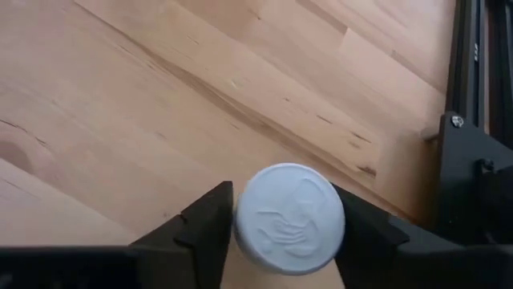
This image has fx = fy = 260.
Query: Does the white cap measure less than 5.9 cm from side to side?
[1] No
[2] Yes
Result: [2] Yes
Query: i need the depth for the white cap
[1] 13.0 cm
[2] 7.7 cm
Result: [2] 7.7 cm
